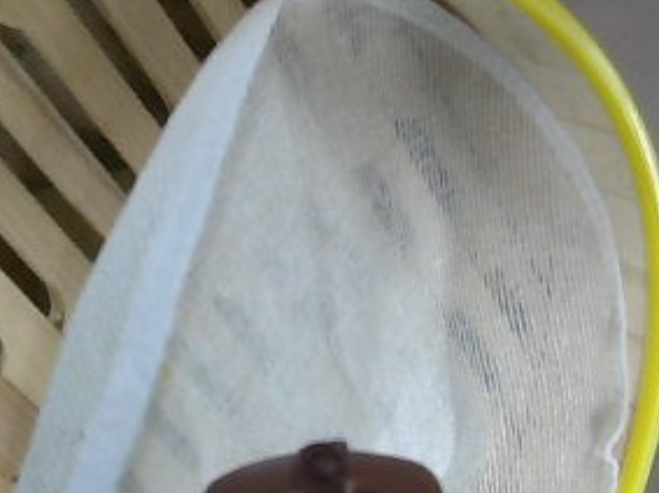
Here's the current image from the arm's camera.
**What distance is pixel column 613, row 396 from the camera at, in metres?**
0.26

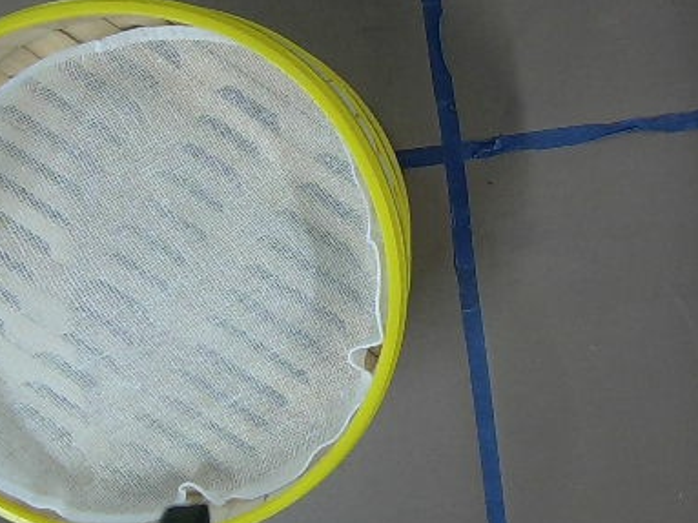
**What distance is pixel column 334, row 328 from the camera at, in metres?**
0.36

